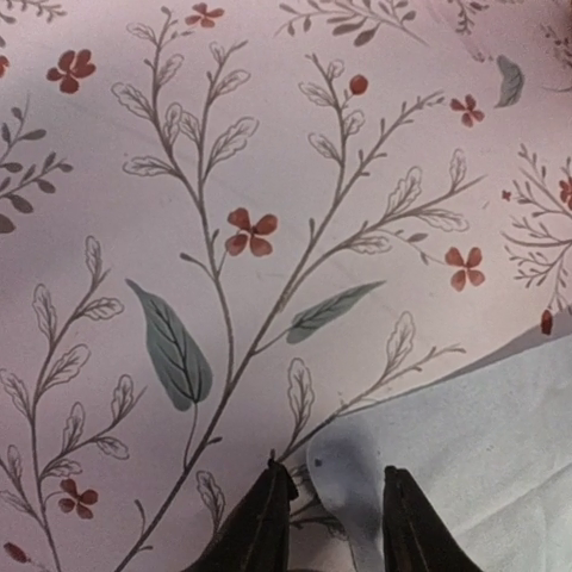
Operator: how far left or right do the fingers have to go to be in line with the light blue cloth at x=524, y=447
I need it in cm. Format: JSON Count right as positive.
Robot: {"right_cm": 6.0}
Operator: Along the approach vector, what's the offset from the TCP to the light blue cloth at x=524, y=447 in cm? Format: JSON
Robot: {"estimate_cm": 1.6}
